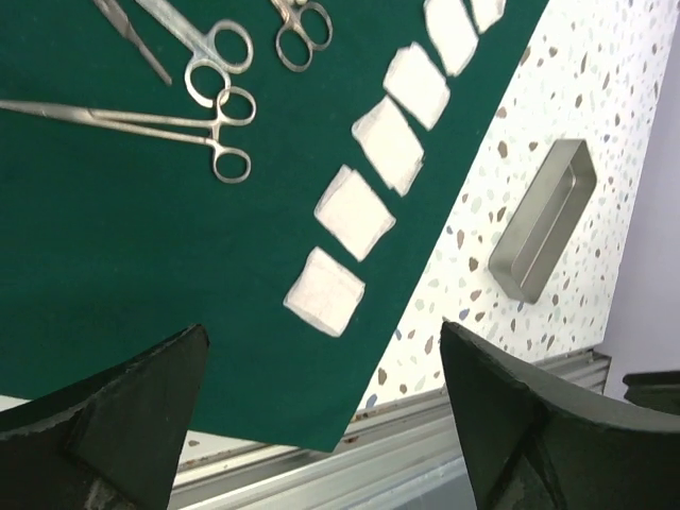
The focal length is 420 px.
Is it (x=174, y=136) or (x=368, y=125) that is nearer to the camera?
(x=174, y=136)

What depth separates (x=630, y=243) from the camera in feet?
2.423

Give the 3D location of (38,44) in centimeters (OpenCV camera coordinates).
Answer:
(-14.7, -10.2, 19.6)

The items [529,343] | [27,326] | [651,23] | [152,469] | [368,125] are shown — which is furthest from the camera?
[651,23]

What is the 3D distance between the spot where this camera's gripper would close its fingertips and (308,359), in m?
0.197

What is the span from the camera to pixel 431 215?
1.286 ft

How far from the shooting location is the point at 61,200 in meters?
0.213

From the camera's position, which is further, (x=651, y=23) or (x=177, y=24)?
(x=651, y=23)

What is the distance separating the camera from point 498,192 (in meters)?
0.456

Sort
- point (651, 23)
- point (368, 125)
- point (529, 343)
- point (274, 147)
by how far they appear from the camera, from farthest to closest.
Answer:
1. point (651, 23)
2. point (529, 343)
3. point (368, 125)
4. point (274, 147)

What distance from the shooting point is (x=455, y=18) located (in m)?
0.358

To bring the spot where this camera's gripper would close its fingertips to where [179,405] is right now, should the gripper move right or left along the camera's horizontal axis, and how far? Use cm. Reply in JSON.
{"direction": "left", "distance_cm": 4.1}

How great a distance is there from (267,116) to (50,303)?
16.8 cm

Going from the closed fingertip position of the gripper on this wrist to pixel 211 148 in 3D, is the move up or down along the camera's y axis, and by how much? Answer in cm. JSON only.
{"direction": "up", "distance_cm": 9.2}

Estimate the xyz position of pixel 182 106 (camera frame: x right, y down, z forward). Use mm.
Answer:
(-96, -88, 240)

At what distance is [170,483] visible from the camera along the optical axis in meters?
0.112

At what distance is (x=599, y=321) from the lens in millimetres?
720

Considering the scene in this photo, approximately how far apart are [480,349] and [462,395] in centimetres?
1.8

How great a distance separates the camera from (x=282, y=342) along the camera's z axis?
316 mm

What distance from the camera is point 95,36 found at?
20.8 cm

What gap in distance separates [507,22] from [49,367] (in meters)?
0.472

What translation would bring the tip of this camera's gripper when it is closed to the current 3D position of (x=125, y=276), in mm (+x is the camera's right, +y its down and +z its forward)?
(-121, -14, 92)

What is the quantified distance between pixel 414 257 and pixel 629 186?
1.709 ft

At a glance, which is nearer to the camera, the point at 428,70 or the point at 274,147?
the point at 274,147

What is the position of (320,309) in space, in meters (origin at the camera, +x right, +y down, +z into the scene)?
(-0.021, 0.041, 0.330)

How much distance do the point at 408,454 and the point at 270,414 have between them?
19.8 centimetres

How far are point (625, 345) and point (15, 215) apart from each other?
2.902ft
